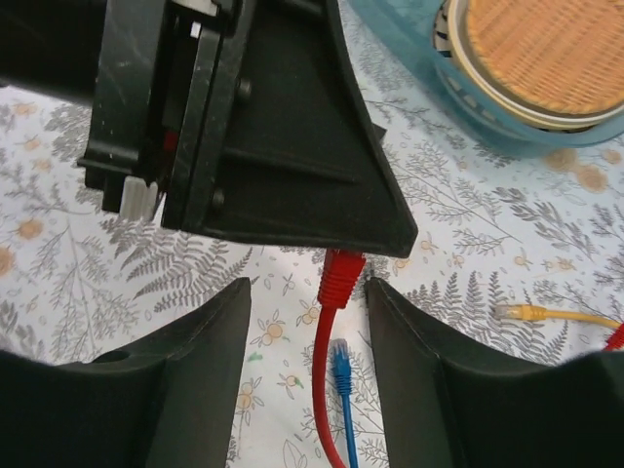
The point at (568,287) is it farther from camera than the point at (198,127)?

Yes.

The point at (128,370) is it farther from camera than the point at (201,267)?

No.

The point at (597,111) is how far from the camera? No need to be exact.

0.35 metres.

For this image, determine the depth of the point at (75,332). No need to be exact.

0.32 metres.

How far is the point at (265,255) from where the picture was taken? No need to be exact.

0.35 metres.

What is the distance between the point at (597,111) and the point at (75,332), measured point to point? No need to be exact.

0.50 metres.

